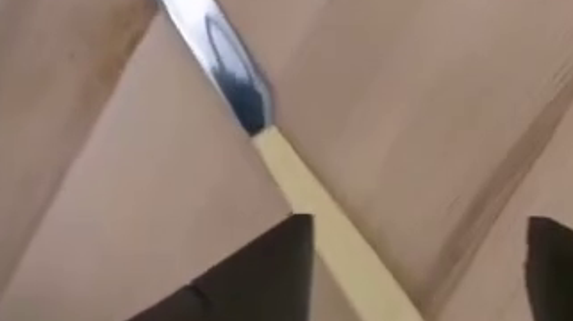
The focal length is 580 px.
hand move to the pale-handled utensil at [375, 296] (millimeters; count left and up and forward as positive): [+10, -73, +85]
